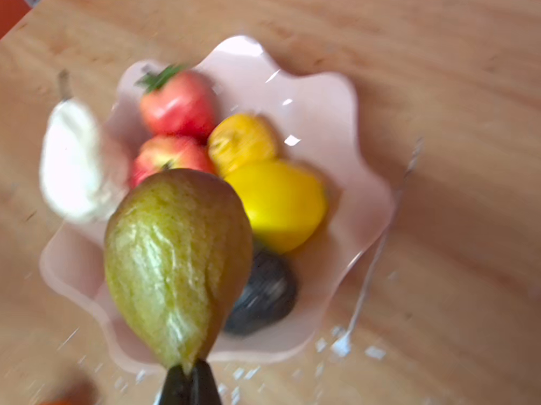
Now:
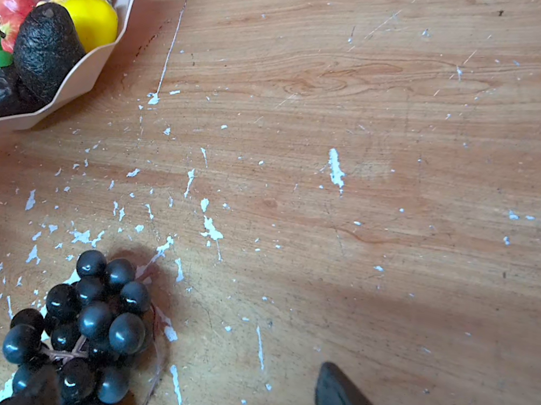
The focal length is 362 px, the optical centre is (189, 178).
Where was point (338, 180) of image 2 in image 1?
out of view
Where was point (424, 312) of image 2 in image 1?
out of view
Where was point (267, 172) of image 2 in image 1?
out of view
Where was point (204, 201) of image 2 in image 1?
out of view
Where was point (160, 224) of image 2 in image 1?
out of view
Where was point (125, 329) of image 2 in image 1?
out of view
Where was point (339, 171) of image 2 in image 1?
out of view
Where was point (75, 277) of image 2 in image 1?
out of view
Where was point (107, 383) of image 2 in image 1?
out of view
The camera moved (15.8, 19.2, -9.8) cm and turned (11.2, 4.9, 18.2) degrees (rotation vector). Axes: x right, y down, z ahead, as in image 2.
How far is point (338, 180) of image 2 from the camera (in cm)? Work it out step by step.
Same point in image 1: out of view, so can't triangulate
Depth ≈ 23.6 cm
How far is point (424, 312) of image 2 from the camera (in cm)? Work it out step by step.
Same point in image 1: out of view, so can't triangulate
Depth ≈ 18.3 cm
